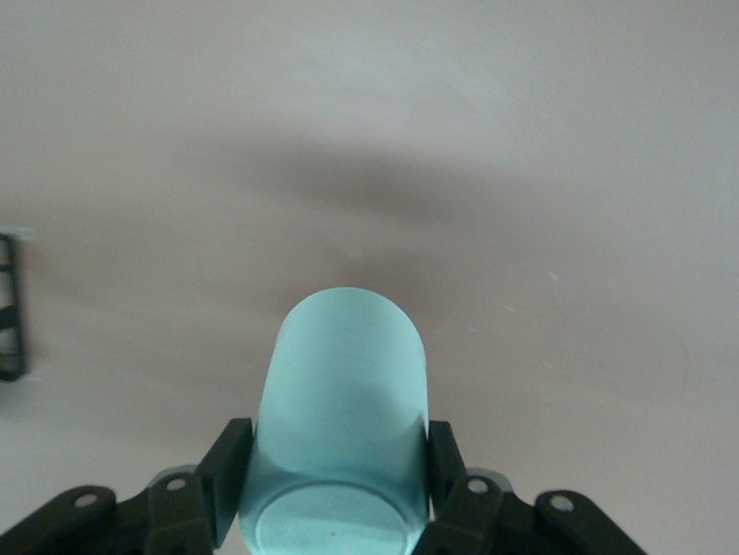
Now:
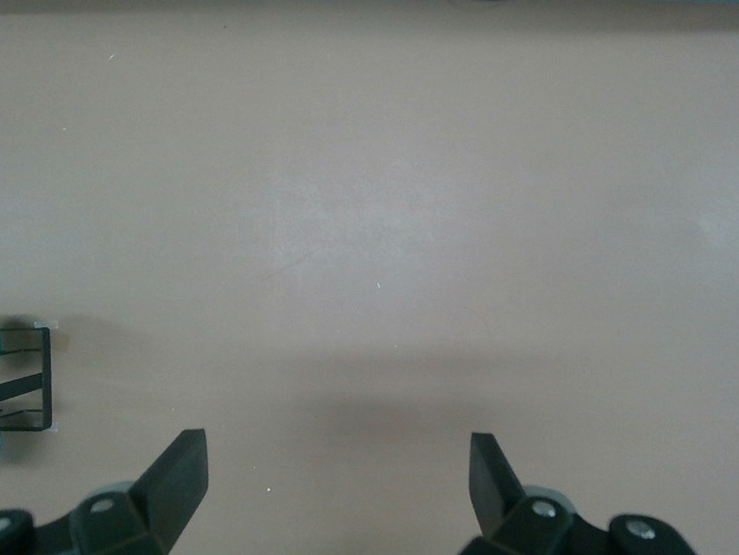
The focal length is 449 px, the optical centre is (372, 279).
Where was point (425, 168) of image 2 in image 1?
[707, 87]
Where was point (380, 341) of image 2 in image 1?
[528, 352]
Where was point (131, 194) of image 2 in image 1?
[151, 21]
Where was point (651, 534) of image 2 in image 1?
on the gripper
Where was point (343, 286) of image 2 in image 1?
[498, 262]
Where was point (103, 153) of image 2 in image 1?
out of view
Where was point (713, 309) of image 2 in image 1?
out of view
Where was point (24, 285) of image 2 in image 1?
out of view
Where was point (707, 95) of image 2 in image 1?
out of view
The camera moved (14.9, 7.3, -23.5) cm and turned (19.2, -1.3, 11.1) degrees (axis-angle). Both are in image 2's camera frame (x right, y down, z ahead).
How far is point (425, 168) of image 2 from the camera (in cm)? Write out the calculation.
Same point in image 1: (707, 87)
Lens distortion: small
Corrected for the turn = (707, 87) rotated by (-19.2, 1.3, -11.1) degrees = (663, 191)
Parallax in x = 663 − 425 = 238 px
Pixels from centre = 663 − 372 = 291 px
Depth = (focal length × move right − pixels from centre × move ahead) ÷ parallax = (449 × 14.9 − 291 × (-23.5)) ÷ 238 = (6690.1 − (-6838.5)) ÷ 238 = 13528.6 ÷ 238 = 56.8 cm
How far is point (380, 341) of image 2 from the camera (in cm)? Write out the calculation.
Same point in image 1: (528, 352)
Lens distortion: small
Corrected for the turn = (528, 352) rotated by (-19.2, 1.3, -11.1) degrees = (585, 484)
Parallax in x = 585 − 380 = 205 px
Pixels from centre = 585 − 372 = 213 px
Depth = (focal length × move right − pixels from centre × move ahead) ÷ parallax = (449 × 14.9 − 213 × (-23.5)) ÷ 205 = (6690.1 − (-5005.5)) ÷ 205 = 11695.6 ÷ 205 = 57.1 cm
